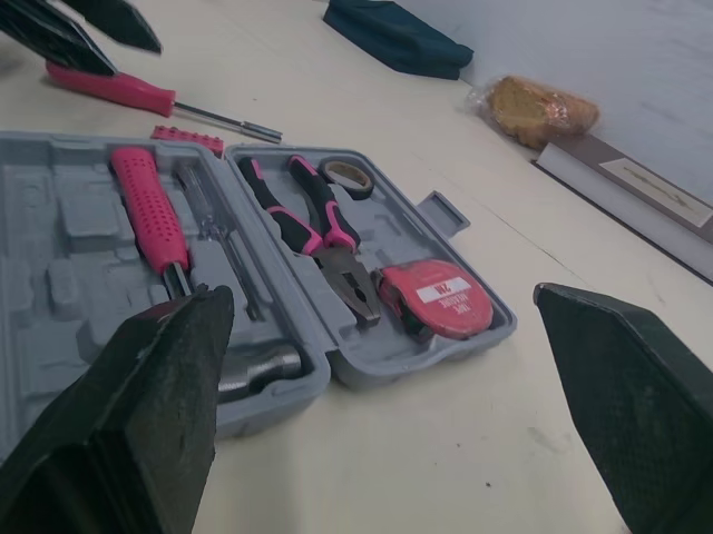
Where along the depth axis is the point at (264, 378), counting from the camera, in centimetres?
17.9 cm

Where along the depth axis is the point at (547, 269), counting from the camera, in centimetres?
36.2 cm

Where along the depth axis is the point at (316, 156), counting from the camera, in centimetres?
33.5 cm

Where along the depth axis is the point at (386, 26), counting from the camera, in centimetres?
69.0 cm

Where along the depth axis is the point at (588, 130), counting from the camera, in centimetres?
68.2 cm

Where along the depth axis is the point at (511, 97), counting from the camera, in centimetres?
60.9 cm

